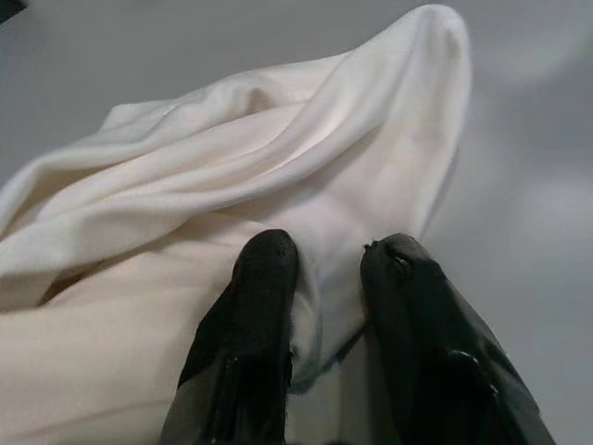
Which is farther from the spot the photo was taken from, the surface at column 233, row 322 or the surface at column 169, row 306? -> the surface at column 169, row 306
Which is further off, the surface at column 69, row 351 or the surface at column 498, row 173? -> the surface at column 498, row 173
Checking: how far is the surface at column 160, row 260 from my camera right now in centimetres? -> 10.7 cm
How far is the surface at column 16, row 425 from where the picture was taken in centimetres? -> 8.6 cm
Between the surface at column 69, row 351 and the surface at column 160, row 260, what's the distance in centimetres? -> 3.1 cm
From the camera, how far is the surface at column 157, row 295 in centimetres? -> 10.1 cm
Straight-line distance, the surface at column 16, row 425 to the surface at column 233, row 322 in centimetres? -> 6.4 cm
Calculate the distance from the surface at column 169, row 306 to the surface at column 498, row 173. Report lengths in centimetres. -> 10.3 cm
